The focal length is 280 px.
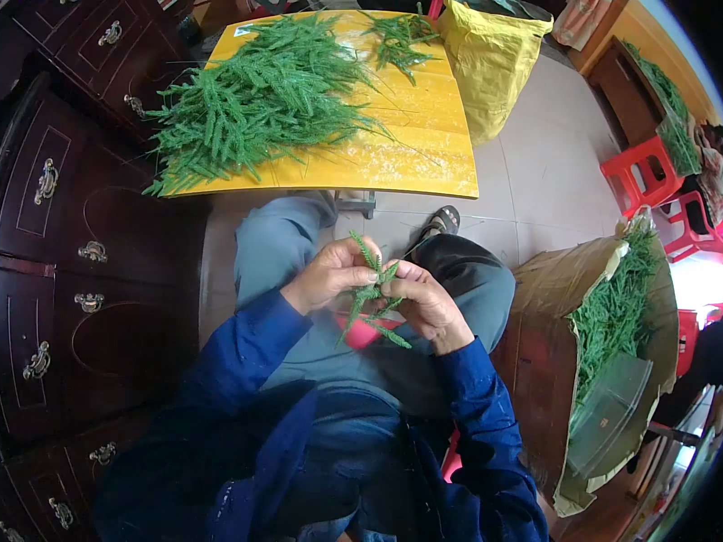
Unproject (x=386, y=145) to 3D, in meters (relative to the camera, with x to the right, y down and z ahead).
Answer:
(0.048, -0.218, 0.451)

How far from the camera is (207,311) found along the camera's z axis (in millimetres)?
939

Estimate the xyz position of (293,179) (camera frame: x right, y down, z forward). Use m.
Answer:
(-0.111, -0.155, 0.440)

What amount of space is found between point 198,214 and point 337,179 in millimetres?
744

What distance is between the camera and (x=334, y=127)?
0.376 metres

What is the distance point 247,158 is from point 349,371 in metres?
0.418

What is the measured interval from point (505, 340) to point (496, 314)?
11.57 inches

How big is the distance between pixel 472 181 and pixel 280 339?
1.340ft

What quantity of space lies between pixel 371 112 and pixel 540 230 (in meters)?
0.967

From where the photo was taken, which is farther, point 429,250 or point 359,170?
point 429,250

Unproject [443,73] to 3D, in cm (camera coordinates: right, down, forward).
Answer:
(19.5, -43.3, 48.5)

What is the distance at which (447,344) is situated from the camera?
35.1cm

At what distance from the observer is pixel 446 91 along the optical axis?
47.7 centimetres

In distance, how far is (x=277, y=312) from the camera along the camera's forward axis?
0.362m

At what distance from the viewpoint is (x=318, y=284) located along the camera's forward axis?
33.2 centimetres

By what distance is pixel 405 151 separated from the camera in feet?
1.479

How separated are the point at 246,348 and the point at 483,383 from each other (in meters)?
0.325

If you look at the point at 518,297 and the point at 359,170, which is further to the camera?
the point at 518,297

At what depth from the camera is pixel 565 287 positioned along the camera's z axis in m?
0.513

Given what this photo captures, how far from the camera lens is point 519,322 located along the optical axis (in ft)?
2.001
